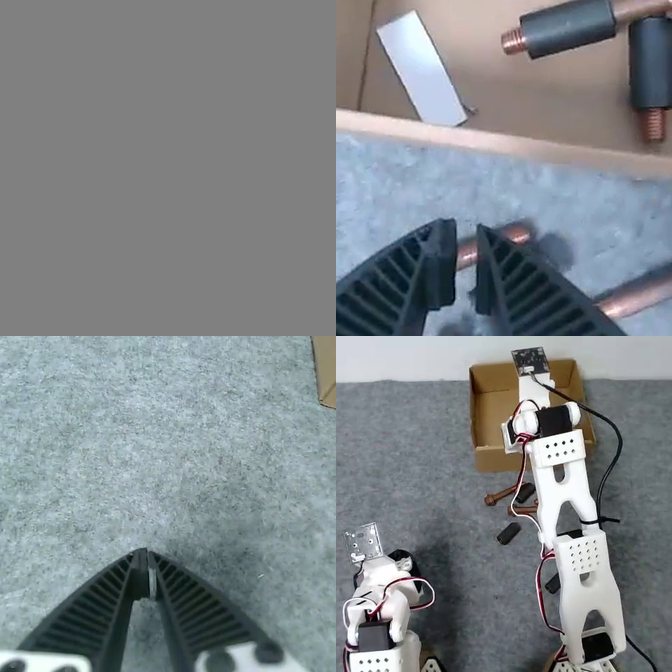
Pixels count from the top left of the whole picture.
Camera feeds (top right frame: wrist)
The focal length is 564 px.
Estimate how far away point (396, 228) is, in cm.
23.0
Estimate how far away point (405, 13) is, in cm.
23.4
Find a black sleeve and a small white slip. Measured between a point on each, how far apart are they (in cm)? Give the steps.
Black sleeve: at (573, 28), depth: about 21.4 cm
Small white slip: at (420, 70), depth: about 23.2 cm
Offset in the image plane: about 6.2 cm
Depth offset = 23.2 - 21.4 = 1.8 cm
Straight-line distance = sqrt(offset in the image plane^2 + depth offset^2) = sqrt(6.2^2 + 1.8^2) = 6.5 cm
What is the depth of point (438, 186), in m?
0.23
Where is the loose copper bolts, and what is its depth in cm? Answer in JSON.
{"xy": [661, 283], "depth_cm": 21.7}
